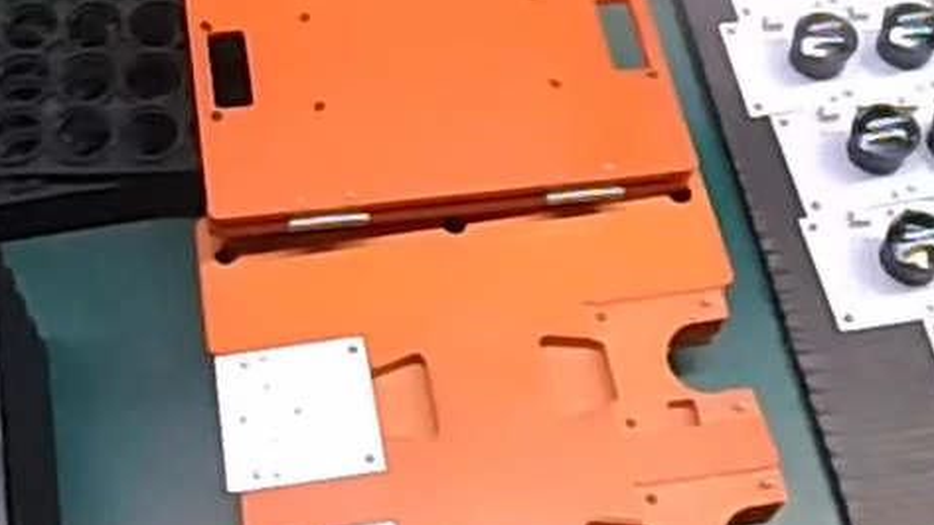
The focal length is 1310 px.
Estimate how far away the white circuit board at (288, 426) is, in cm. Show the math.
Endpoints: (218, 426), (377, 402)
Real size ≈ 4.9 cm
Size in pixels = sqrt((377 - 218)^2 + (426 - 402)^2) = 161 px
Distance = focal length * real size / size in pixels = 1310 * 4.9 / 161 = 39.9 cm
